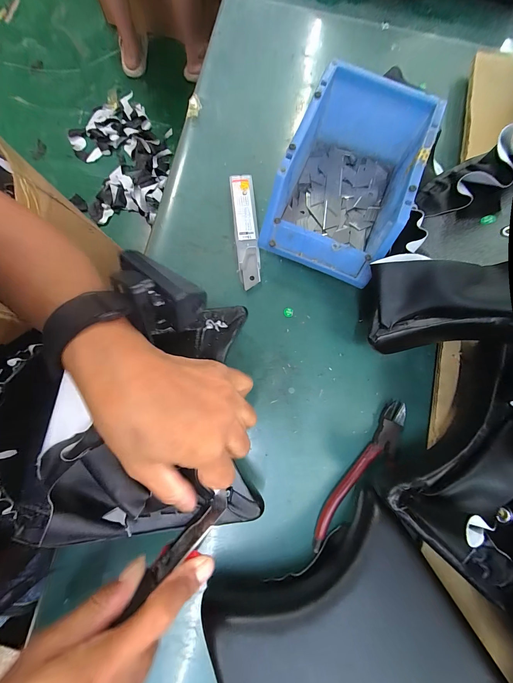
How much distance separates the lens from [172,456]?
15.6 cm

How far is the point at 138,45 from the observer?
1.018 metres

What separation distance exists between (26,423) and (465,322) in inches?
13.83

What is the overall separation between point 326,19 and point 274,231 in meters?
0.325

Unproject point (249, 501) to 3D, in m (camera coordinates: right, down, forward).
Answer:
(-0.006, 0.125, 0.212)

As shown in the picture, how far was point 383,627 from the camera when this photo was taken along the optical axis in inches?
7.69

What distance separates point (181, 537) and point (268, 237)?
10.26 inches

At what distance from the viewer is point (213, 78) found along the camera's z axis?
13.24 inches

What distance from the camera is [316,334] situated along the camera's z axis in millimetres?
287

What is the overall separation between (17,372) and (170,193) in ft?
0.756

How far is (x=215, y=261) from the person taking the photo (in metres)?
0.299

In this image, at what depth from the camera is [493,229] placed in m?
0.231

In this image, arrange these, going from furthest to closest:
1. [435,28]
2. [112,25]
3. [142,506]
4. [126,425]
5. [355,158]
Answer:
[112,25]
[435,28]
[355,158]
[142,506]
[126,425]

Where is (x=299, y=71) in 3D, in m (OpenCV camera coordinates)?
(0.055, -0.342, 0.346)

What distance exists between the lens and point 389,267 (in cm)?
22.3

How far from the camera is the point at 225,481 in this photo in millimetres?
175

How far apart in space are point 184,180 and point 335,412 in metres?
0.303

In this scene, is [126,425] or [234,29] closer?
[126,425]

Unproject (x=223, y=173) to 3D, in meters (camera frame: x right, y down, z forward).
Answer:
(-0.038, -0.195, 0.316)

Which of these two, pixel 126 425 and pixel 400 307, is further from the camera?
pixel 400 307

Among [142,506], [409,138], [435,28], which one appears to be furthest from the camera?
[435,28]

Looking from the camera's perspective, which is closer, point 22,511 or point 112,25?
point 22,511

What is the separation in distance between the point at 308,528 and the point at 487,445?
164 millimetres
